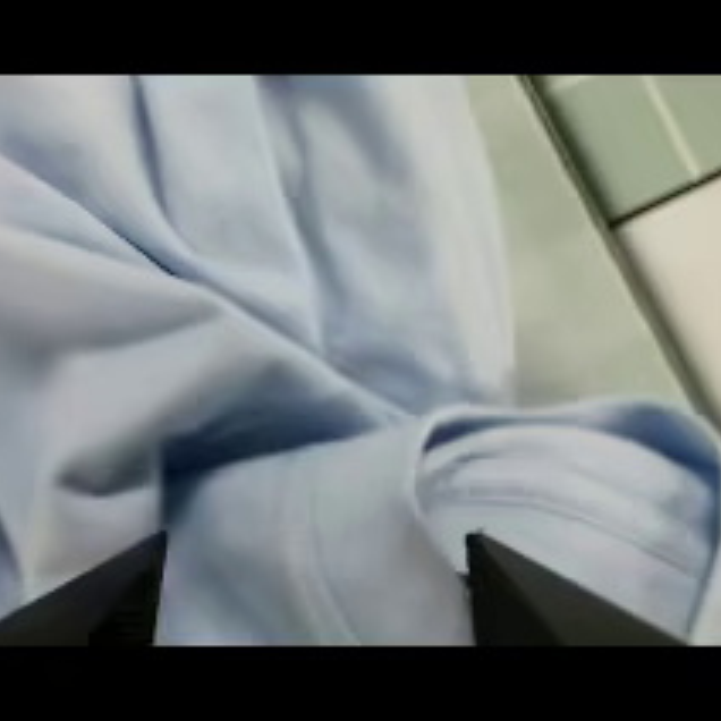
**Which has the lower depth value, the surface at (32, 164) or the surface at (705, 358)?
a) the surface at (32, 164) b) the surface at (705, 358)**
a)

**depth of the surface at (460, 484)
a) 12.4 cm b) 6.5 cm c) 23.7 cm**
c)

**From the camera, how far is the surface at (539, 334)?
a) 74.0 cm b) 120.9 cm c) 27.8 cm d) 45.3 cm**
c)

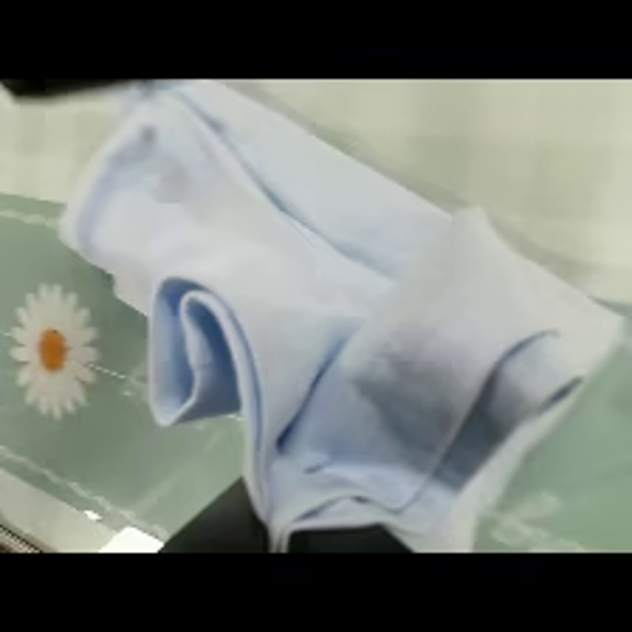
**Which has the lower depth value, the surface at (80, 286) or the surface at (585, 455)?
a) the surface at (585, 455) b) the surface at (80, 286)**
a)

**depth of the surface at (452, 198)
a) 39.9 cm b) 66.0 cm**
a)

**From the camera, how far is the surface at (60, 258)?
a) 59.5 cm b) 27.2 cm c) 12.5 cm d) 5.7 cm**
a)

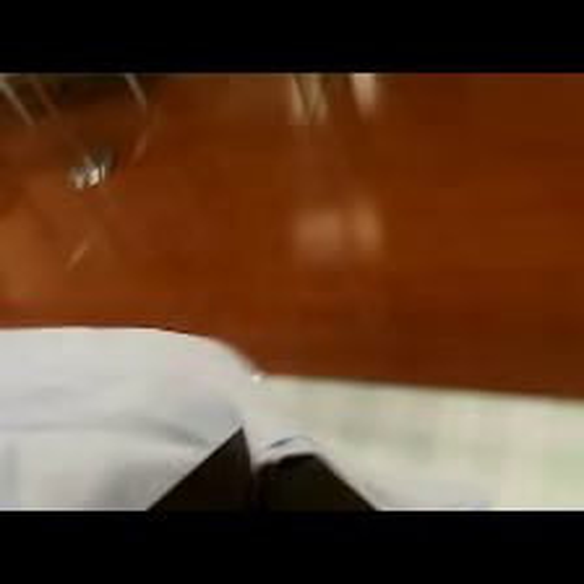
**Which has the lower depth value, the surface at (501, 486) or the surface at (457, 233)?
a) the surface at (457, 233) b) the surface at (501, 486)**
b)

**depth of the surface at (376, 233)
a) 131.5 cm b) 87.8 cm**
b)

**From the camera, how far is the surface at (452, 134)?
a) 207.5 cm b) 19.6 cm c) 94.5 cm d) 43.1 cm**
c)

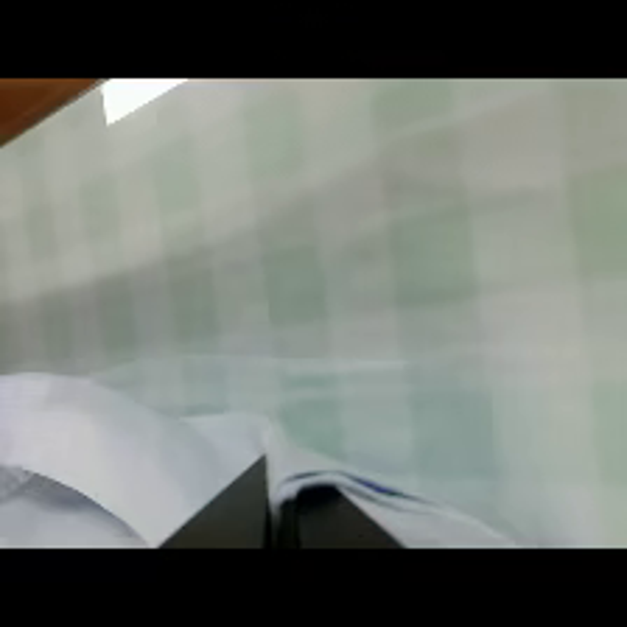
**Which has the lower depth value, the surface at (172, 331) or the surface at (432, 502)?
a) the surface at (432, 502) b) the surface at (172, 331)**
a)

**depth of the surface at (454, 124)
a) 44.0 cm b) 26.4 cm**
b)

**From the camera, how far is the surface at (421, 359)?
a) 28.6 cm b) 13.5 cm**
a)

